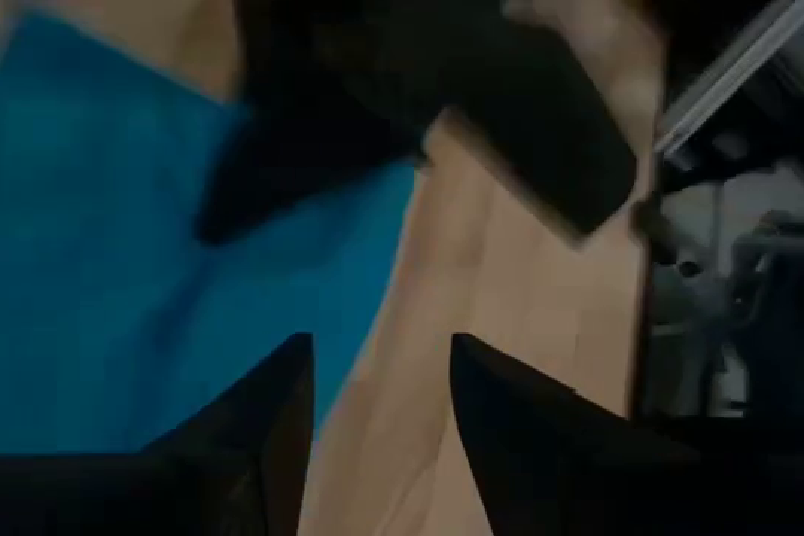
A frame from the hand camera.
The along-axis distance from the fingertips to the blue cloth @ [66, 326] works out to 5.7 centimetres.
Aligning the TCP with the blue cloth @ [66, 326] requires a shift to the left.
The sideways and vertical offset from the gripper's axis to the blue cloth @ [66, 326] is 11.0 centimetres to the left and 2.1 centimetres down.
